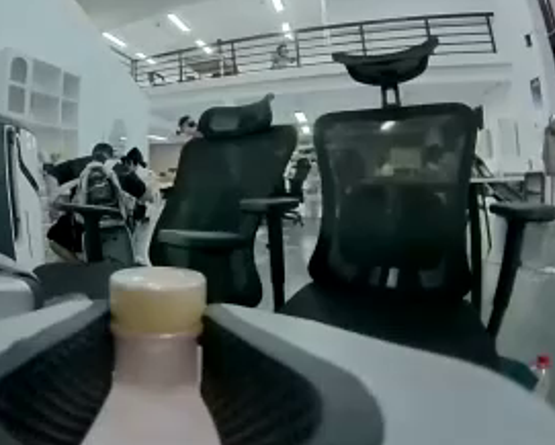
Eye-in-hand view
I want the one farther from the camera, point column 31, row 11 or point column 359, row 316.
point column 31, row 11
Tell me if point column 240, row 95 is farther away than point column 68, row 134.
yes
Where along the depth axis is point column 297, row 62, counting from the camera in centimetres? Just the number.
561
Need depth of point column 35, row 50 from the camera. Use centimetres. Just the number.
202
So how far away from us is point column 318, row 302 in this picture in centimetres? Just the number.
92
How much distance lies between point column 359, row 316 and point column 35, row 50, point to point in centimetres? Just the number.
329
